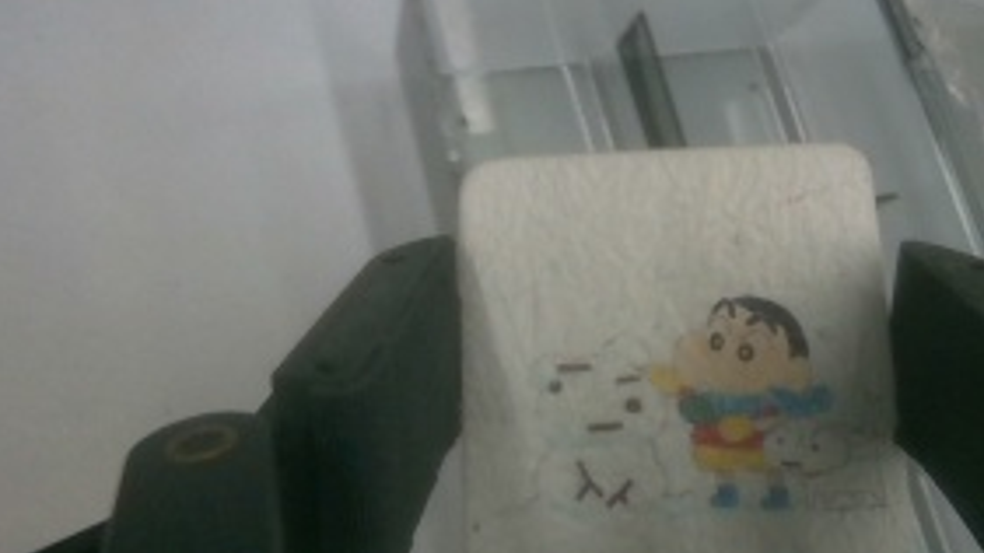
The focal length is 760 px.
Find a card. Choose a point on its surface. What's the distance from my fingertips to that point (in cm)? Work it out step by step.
Where the fingertips would meet: pixel (668, 285), depth ≈ 11.2 cm
Card: pixel (684, 460), depth ≈ 8.9 cm
Forward = object depth - fingertip depth = 8.9 - 11.2 = -2.3 cm
Right of the fingertips ≈ 0.0 cm
Down from the fingertips ≈ 1.9 cm
Straight-line distance = √(forward² + right² + down²) = √((-2.3)² + 0.0² + 1.9²) = 3.0 cm
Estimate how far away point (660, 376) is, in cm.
9.1
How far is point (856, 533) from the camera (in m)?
0.09
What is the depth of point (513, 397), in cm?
9.0
